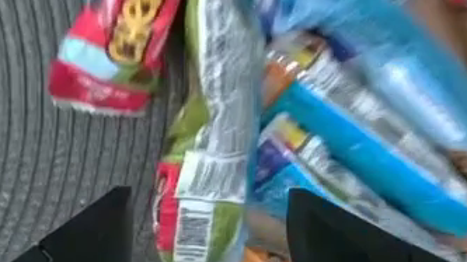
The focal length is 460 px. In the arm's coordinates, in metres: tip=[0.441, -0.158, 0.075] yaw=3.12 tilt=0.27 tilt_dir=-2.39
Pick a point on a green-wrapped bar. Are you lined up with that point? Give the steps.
Green-wrapped bar: at (205, 138)
Where the gripper would land: (185, 177)
Offset right in the image ≈ 0.006 m
Offset up in the image ≈ 0.012 m
Image right, in the arm's axes = (cos(yaw), sin(yaw)) = (cos(3.12), sin(3.12)) = (-1.000, 0.022)
Image up, in the arm's axes = (-sin(yaw), cos(yaw)) = (-0.022, -1.000)
Move = offset right × image right + offset up × image up = 0.006 × (-1.000, 0.022) + 0.012 × (-0.022, -1.000) = (-0.006, -0.012) m
Goal = tip + move = (0.441, -0.158) + (-0.006, -0.012) = (0.435, -0.170) m
Length of the move = √((-0.006)² + (-0.012)²) = 0.013 m
Lined up (within 0.02 m)? 0.013 < 0.02, so yes
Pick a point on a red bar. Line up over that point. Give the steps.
Red bar: at (125, 11)
Where the gripper would land: (185, 177)
Offset right in the image ≈ -0.016 m
Offset up in the image ≈ 0.049 m
Image right, in the arm's axes = (cos(yaw), sin(yaw)) = (cos(3.12), sin(3.12)) = (-1.000, 0.022)
Image up, in the arm's axes = (-sin(yaw), cos(yaw)) = (-0.022, -1.000)
Move = offset right × image right + offset up × image up = -0.016 × (-1.000, 0.022) + 0.049 × (-0.022, -1.000) = (0.015, -0.049) m
Goal = tip + move = (0.441, -0.158) + (0.015, -0.049) = (0.456, -0.207) m
Length of the move = √(0.015² + (-0.049)²) = 0.051 m
Lined up before the move (within 0.02 m)? 0.051 ≥ 0.02, so no
